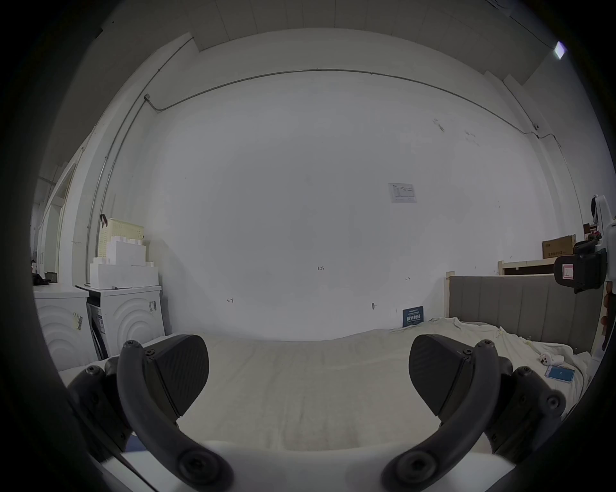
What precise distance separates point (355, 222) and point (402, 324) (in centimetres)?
80.9

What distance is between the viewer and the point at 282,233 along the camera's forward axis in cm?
122.0

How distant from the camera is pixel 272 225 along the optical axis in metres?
1.229

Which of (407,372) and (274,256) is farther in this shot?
(274,256)

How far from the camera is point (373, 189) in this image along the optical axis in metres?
1.244

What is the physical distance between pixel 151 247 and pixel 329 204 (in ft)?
5.255

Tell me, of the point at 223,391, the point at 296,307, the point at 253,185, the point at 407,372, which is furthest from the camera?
the point at 253,185

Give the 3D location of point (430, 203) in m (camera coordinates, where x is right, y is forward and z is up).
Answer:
(0.979, 1.221, 0.347)

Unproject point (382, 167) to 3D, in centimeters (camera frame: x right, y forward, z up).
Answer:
(58.1, 126.7, 62.5)

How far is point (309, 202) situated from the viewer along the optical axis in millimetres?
1243

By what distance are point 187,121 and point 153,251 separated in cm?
146.0

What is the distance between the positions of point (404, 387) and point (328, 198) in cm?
116.4

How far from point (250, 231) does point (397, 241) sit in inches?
40.82

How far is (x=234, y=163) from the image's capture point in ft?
4.273

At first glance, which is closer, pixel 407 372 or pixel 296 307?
pixel 407 372

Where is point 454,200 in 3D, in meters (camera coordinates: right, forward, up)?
(1.275, 1.219, 0.403)

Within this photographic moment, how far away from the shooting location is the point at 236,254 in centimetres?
121.3

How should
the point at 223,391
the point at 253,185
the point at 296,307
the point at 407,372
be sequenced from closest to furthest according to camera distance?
the point at 223,391, the point at 407,372, the point at 296,307, the point at 253,185

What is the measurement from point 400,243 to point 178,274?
67.59 inches

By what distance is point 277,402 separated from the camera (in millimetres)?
447

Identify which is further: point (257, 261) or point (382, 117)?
point (382, 117)

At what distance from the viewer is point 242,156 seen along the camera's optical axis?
4.292 ft

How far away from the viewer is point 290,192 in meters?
1.256
